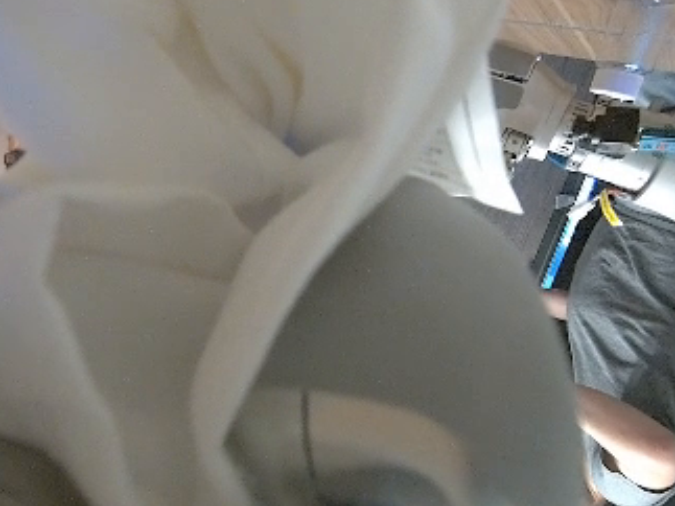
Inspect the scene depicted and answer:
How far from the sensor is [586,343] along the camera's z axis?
4.124 ft

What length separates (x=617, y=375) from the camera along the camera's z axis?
1203mm

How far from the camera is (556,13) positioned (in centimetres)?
57.2

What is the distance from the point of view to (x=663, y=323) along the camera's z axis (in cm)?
113.1

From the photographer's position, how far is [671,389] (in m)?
1.136

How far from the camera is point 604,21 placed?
566 millimetres

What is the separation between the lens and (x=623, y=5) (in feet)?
1.580

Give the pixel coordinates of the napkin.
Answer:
[228, 122]

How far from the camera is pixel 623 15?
512mm
